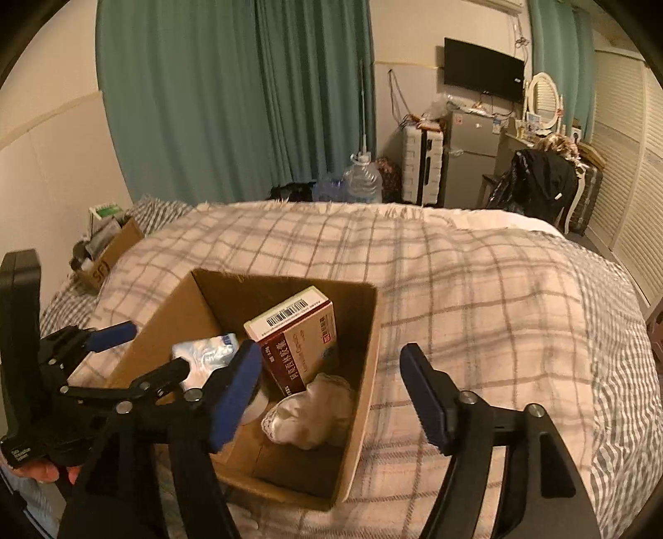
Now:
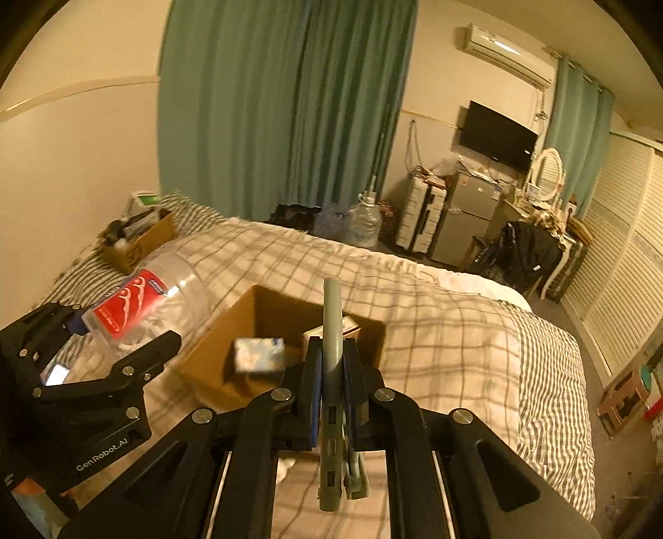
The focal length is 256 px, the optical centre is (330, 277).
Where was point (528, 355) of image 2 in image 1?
[589, 298]
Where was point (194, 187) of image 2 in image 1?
[171, 188]
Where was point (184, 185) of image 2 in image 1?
[159, 188]
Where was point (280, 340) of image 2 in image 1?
[231, 337]
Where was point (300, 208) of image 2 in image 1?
[295, 185]
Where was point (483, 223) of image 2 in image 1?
[490, 161]
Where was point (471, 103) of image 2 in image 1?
[446, 40]
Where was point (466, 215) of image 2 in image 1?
[470, 155]
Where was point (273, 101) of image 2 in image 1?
[238, 84]
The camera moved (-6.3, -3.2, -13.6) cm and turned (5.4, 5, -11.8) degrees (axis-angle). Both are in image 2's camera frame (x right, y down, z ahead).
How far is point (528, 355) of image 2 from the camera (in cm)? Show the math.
Match in image 1: (589, 298)
Lens distortion: too large to triangulate
Estimated depth: about 37.4 cm
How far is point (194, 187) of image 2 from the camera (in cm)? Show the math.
Match in image 1: (171, 188)
Lens distortion: too large to triangulate
Estimated depth: about 111.9 cm
